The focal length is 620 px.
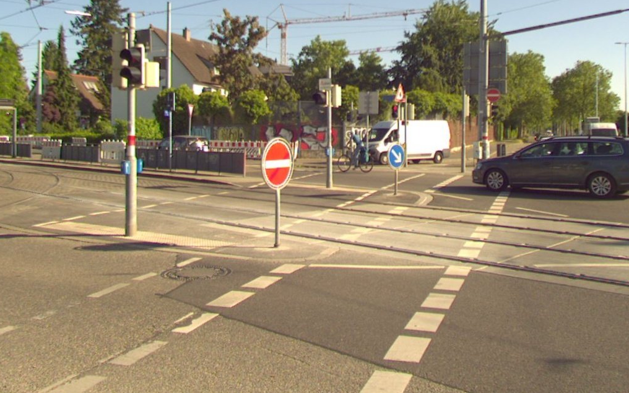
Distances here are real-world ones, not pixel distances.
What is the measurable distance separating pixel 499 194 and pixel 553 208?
3309mm

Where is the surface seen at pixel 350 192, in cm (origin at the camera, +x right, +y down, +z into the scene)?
(98, -12, 1688)

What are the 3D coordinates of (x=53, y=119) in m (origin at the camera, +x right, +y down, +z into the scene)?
(-31.80, -9.12, 75.15)

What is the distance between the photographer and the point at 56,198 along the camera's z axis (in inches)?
616

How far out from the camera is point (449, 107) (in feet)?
143

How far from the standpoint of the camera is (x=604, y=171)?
1479cm

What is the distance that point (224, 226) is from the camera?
1054 centimetres

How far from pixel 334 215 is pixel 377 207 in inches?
66.3

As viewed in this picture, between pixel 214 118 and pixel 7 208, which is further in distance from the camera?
pixel 214 118

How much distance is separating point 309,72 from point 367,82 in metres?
15.6

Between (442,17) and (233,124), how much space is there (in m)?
28.5

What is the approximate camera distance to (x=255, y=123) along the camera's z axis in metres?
39.0

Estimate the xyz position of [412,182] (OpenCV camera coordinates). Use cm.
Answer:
(321, -45, 2034)

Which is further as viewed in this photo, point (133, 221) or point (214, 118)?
point (214, 118)

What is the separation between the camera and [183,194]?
17.3m

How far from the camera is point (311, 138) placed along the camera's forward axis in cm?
3892

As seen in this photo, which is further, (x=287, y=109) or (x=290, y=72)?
(x=290, y=72)

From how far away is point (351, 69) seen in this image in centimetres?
6192

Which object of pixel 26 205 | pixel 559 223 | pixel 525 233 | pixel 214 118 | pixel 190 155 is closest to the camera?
pixel 525 233

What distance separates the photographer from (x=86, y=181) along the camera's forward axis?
21.7 m

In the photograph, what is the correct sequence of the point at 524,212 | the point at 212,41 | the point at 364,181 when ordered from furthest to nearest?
the point at 212,41 → the point at 364,181 → the point at 524,212

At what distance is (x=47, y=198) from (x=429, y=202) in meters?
9.39

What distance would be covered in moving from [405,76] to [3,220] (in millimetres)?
55956
